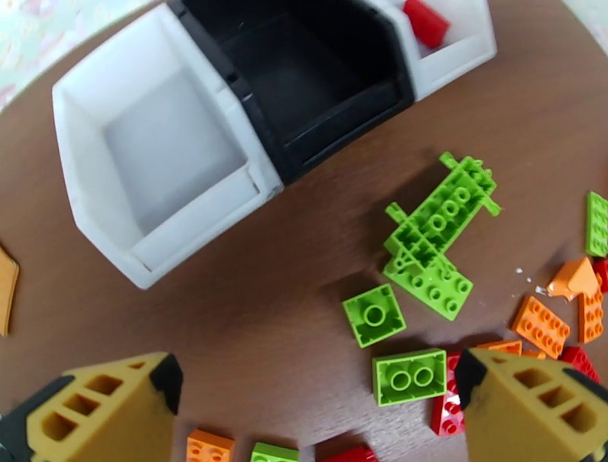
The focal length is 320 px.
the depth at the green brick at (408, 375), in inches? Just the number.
7.2
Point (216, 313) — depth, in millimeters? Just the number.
214
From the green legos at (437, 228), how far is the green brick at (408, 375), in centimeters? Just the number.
9.7
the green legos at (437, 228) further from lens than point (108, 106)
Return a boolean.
false
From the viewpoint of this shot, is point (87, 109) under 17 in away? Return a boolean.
true
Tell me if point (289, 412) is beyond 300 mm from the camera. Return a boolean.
false
